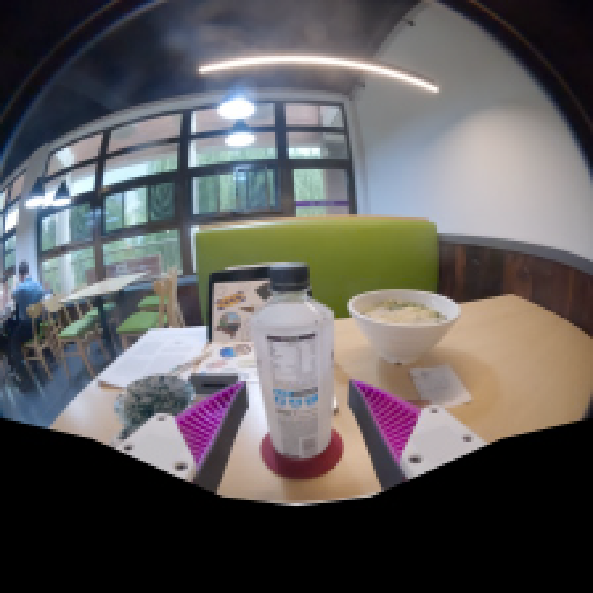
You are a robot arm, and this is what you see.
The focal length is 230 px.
### the small upright printed card at <234, 300> or the round red coaster at <300, 467> nearer to camera
round red coaster

### Of the two, the point at <334, 273> and the point at <260, 464>, which is closest to the camera?
point at <260, 464>

### Tell me the distance between the camera and the point at <276, 252>. In m, please. Digits only.
1.070

### The point at <255, 443> is how far from the camera (m)? Digits only.
0.221

### I'd like to know the distance between the round red coaster at <300, 467> and the point at <260, 464>. In m, please. Digits only.
0.043

### Please determine how far apart the point at <197, 226> and the small upright printed card at <234, 300> are. In m, please. Digits only.
2.537

